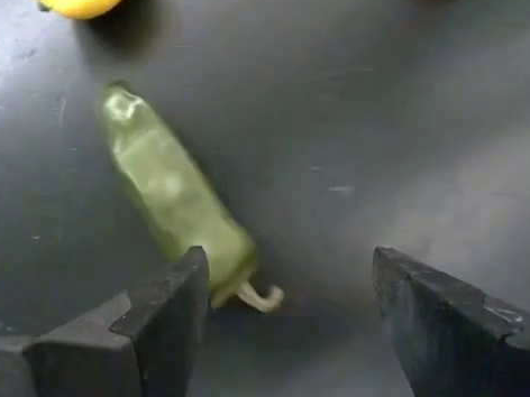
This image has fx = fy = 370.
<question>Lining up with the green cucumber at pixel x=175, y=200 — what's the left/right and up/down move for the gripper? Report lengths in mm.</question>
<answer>46 to the left / 2 up</answer>
